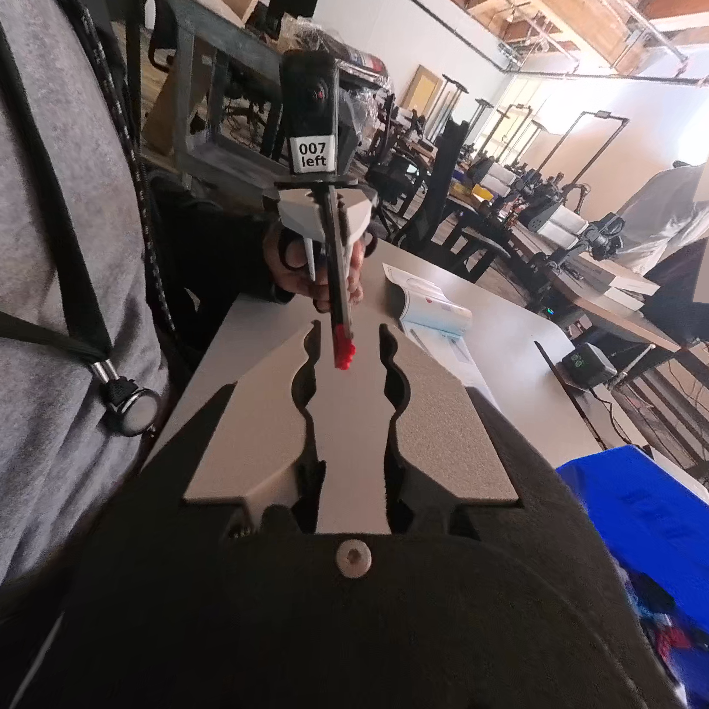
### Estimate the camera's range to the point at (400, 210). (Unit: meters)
3.386

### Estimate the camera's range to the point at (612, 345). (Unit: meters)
1.608

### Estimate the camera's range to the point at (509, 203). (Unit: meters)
1.775

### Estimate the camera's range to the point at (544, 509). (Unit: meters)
0.063

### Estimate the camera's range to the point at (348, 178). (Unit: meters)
0.265

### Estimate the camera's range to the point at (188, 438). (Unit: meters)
0.076

